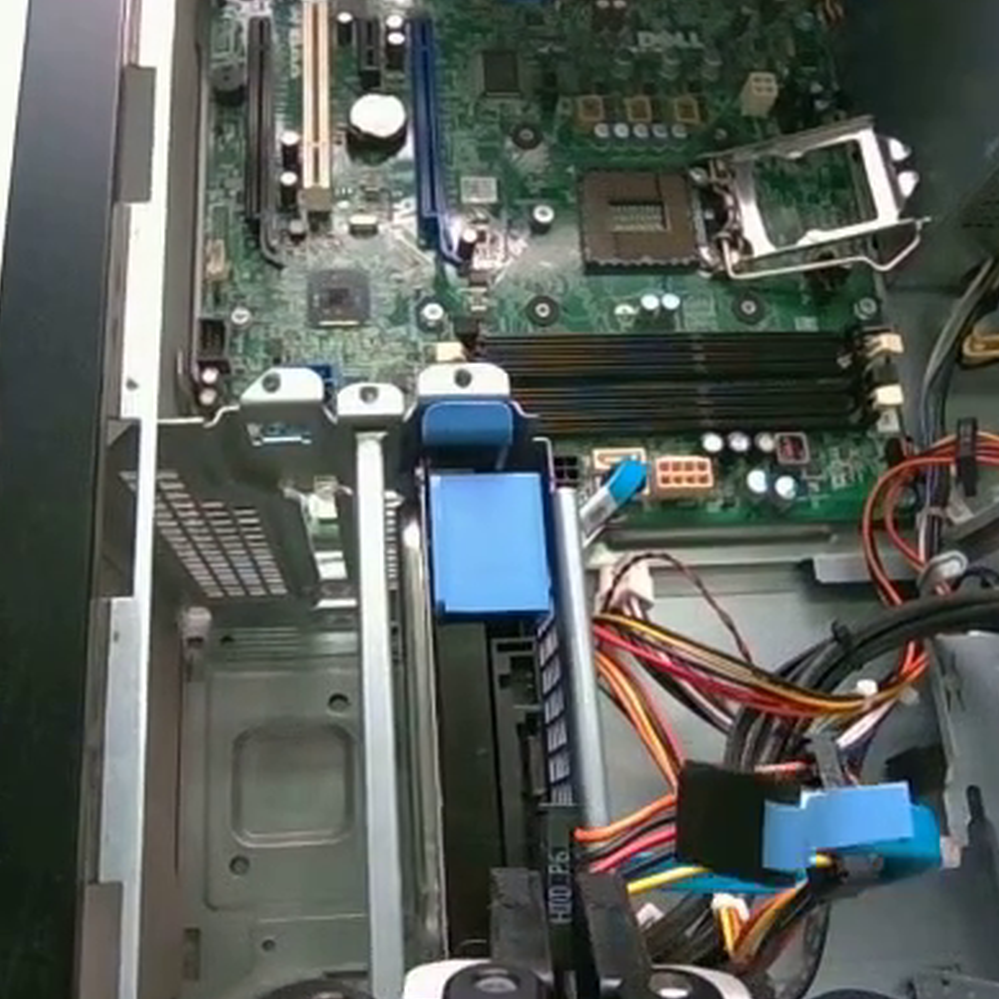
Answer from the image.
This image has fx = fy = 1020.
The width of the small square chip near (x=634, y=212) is 4.2 centimeters.
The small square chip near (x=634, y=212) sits 37.7 centimeters from the camera.
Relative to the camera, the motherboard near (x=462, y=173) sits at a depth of 37.9 centimeters.
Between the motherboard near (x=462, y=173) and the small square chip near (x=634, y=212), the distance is 6.6 centimeters.
